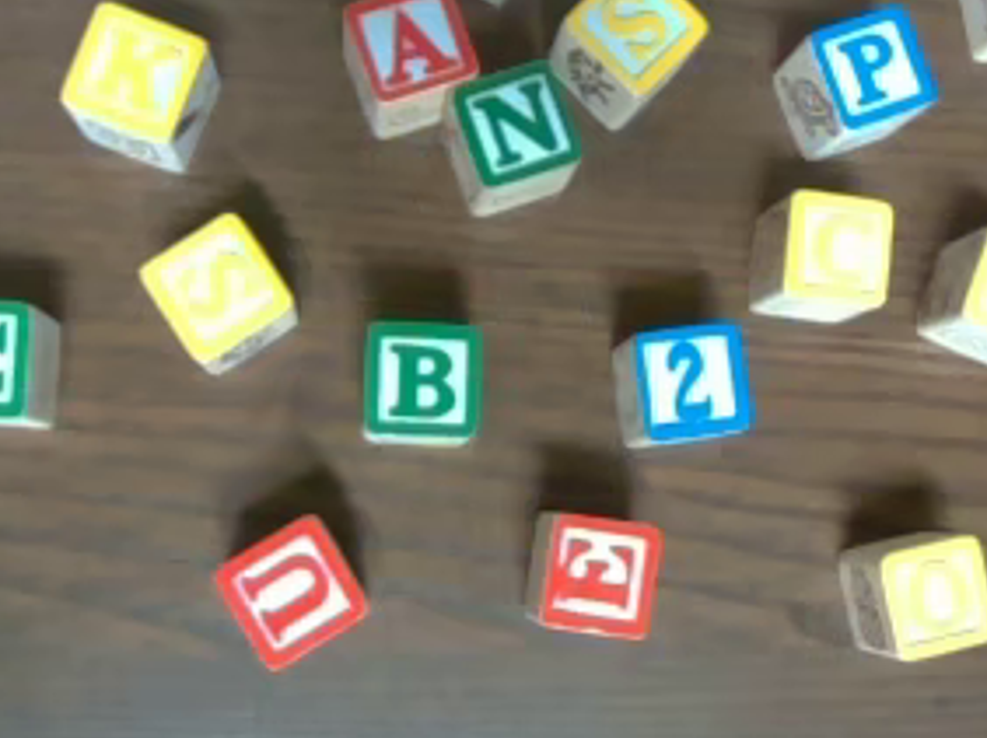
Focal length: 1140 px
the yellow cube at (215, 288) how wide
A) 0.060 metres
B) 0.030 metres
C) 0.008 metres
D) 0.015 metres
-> B
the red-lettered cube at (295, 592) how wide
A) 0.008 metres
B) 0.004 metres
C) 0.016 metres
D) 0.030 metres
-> D
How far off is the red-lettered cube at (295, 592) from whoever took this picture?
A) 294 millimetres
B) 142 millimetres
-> A
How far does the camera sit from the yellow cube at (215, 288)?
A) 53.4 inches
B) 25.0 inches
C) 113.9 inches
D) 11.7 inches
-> D
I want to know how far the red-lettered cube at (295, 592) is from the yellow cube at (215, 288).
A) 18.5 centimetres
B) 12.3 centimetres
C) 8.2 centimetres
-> C
